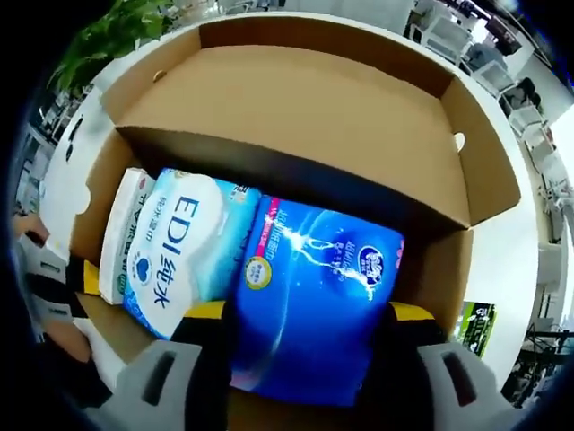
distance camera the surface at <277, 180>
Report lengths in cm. 11.0 centimetres.
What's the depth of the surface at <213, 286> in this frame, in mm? 97 millimetres.
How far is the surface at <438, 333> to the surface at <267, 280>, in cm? 9.6 centimetres.
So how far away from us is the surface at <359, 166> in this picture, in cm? 8.6 centimetres.
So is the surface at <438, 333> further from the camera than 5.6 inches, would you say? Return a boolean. False
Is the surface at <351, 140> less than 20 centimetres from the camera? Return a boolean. True
